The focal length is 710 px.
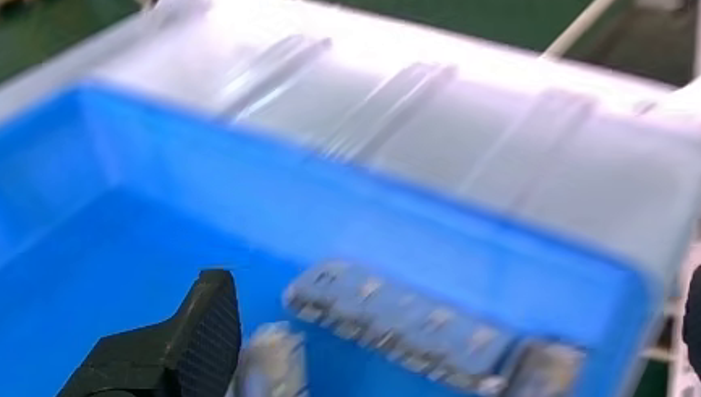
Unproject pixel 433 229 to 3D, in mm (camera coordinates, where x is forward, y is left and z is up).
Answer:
(357, -43, -16)

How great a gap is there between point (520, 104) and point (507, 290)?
309 mm

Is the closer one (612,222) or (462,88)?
(612,222)

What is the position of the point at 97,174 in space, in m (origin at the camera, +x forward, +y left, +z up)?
(0.525, 0.178, 0.016)

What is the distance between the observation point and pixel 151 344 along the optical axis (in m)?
0.13

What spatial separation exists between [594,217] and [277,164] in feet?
0.75

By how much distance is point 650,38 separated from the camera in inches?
66.46

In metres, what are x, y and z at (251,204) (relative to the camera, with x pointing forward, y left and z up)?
(0.447, 0.060, -0.005)

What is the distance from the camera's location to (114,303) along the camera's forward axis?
43.6 cm

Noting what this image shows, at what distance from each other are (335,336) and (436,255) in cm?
7.0

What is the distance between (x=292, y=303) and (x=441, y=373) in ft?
0.33

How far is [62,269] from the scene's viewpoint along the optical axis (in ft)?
1.53

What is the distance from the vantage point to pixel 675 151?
529mm

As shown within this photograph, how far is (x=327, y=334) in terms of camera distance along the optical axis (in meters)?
0.38

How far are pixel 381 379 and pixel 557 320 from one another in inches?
3.67

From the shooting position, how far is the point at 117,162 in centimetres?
52.6

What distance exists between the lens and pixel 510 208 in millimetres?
507

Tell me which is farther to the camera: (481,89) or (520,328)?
(481,89)

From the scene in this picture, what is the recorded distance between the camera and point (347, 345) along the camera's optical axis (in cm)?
37.1

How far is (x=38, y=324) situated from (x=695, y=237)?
427 mm
